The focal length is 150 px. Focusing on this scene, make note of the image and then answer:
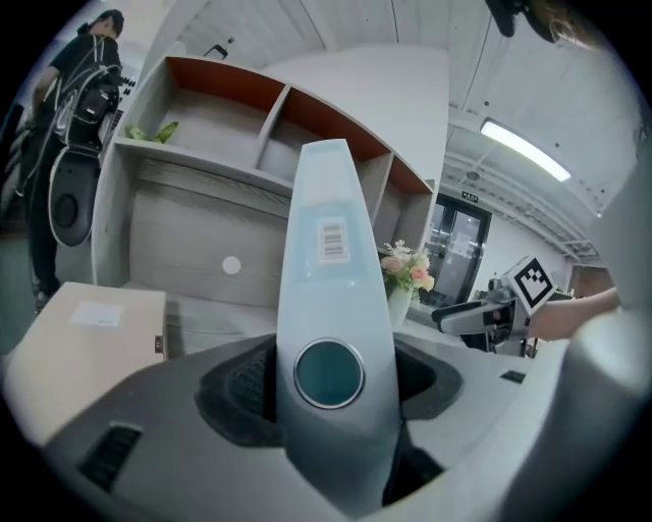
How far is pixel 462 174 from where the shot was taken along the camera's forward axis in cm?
205.1

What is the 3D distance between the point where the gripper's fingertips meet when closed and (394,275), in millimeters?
373

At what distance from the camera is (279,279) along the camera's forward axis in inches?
17.75

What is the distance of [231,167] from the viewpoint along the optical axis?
0.220 metres

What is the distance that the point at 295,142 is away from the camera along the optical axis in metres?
0.365

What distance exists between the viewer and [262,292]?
43.4 centimetres

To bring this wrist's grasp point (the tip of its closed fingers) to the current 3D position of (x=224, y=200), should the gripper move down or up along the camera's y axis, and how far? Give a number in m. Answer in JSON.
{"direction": "up", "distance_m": 0.199}

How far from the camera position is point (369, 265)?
103 mm

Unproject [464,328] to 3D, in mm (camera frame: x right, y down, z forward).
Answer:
(175, 92, 152)

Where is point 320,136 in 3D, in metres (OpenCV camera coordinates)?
(-0.027, -0.362, 0.382)

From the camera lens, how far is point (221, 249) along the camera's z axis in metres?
0.355

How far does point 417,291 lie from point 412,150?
0.686 metres

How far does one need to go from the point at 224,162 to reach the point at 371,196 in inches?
13.95

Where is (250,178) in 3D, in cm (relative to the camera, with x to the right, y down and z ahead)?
(-16.3, -16.5, 27.5)

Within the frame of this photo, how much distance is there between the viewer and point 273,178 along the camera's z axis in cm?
25.8

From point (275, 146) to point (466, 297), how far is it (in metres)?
3.850

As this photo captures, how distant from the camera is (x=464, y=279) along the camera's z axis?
8.424 ft

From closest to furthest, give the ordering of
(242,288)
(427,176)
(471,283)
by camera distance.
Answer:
(242,288) < (427,176) < (471,283)

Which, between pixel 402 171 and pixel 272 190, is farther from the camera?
pixel 402 171

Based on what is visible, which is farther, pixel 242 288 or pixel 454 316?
pixel 242 288

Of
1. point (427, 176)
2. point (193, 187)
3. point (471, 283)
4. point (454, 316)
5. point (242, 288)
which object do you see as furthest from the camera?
point (471, 283)

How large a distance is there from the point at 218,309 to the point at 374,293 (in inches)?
16.65

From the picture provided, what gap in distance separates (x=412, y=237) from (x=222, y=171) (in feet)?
2.015

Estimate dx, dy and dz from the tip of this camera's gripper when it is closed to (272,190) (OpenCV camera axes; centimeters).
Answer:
(-14.2, -21.6, 22.3)

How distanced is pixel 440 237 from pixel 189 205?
12.148 ft

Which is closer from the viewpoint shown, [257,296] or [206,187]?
[206,187]

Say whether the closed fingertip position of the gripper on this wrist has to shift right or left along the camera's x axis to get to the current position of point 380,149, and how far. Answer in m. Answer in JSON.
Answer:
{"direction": "right", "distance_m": 0.134}
